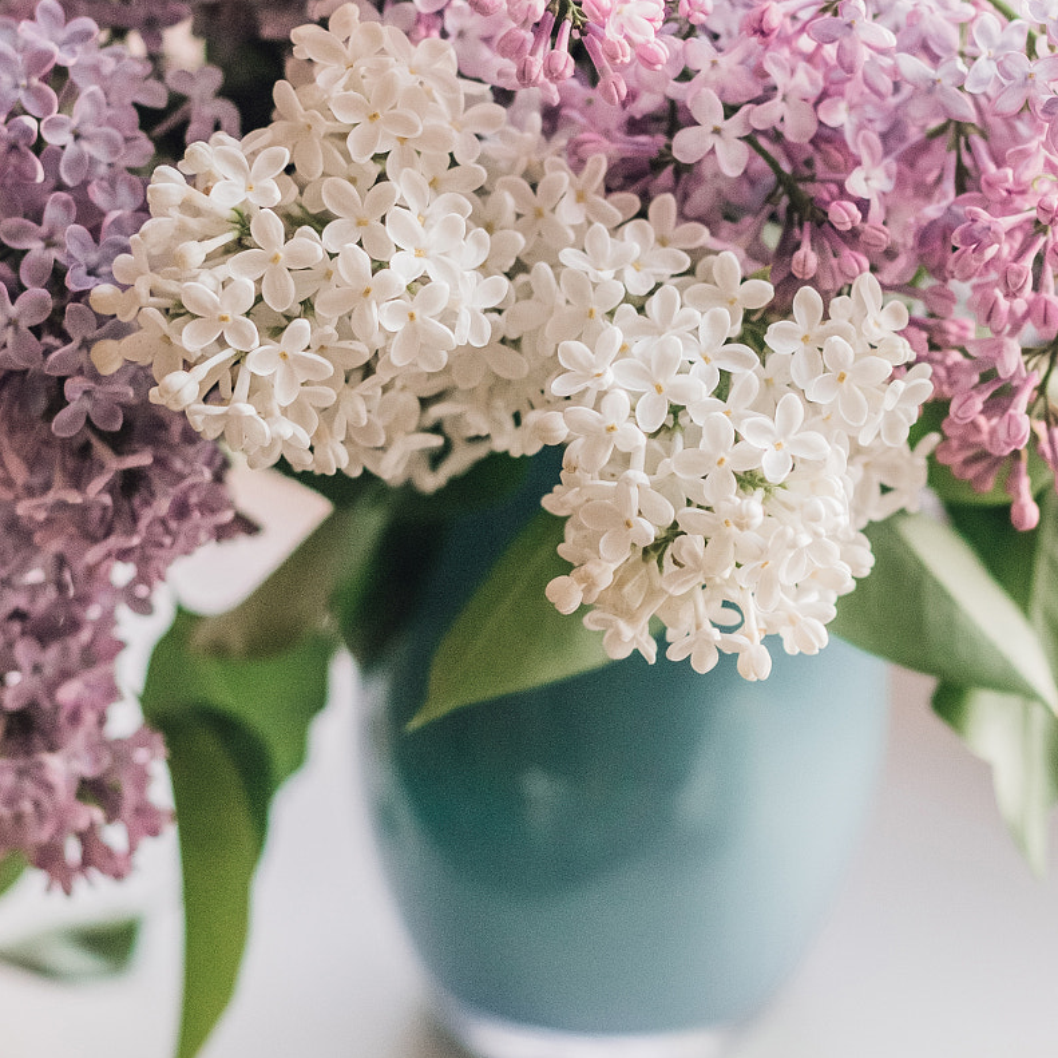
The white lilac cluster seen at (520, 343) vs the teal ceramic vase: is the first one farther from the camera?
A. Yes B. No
B. No
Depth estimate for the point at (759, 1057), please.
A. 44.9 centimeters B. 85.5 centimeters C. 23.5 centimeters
B. 85.5 centimeters
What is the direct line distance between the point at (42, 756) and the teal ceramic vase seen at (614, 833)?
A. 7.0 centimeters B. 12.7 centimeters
B. 12.7 centimeters
